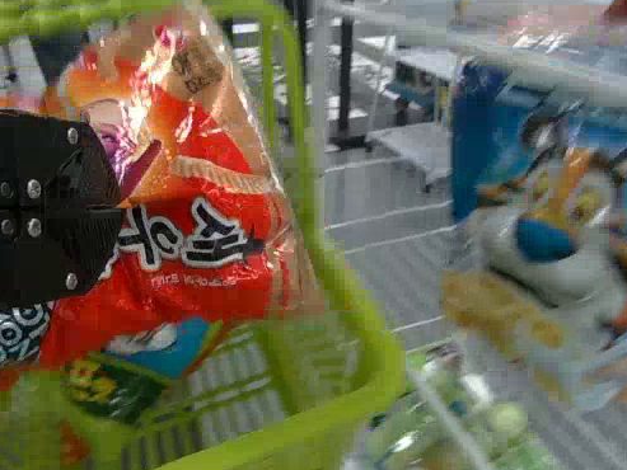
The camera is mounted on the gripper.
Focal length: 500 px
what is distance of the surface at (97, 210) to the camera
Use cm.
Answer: Roughly 15.9 cm
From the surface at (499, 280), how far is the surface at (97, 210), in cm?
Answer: Roughly 36.1 cm
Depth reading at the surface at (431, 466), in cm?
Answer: Roughly 62.0 cm
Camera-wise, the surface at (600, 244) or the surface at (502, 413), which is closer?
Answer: The surface at (600, 244)
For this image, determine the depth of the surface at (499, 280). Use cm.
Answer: Roughly 43.6 cm
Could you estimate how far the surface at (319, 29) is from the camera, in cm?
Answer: Roughly 45.2 cm
